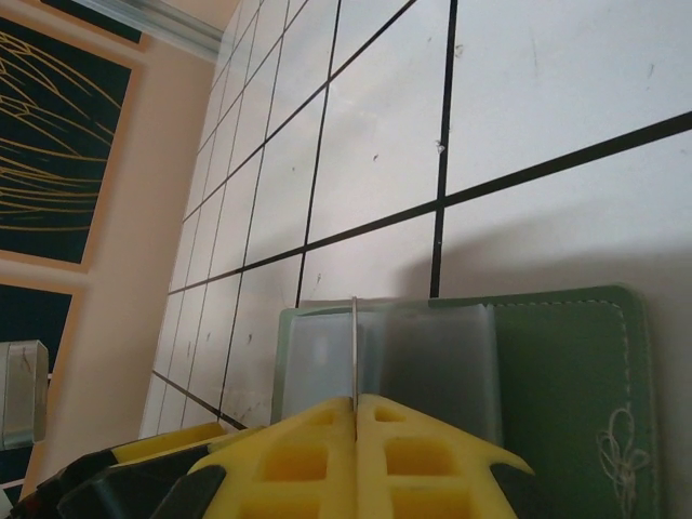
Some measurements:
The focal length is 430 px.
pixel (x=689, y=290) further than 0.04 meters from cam yes
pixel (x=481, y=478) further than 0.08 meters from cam no
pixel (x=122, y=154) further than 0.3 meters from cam yes
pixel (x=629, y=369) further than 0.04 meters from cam yes
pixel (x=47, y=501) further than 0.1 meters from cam yes
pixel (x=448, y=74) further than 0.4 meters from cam no
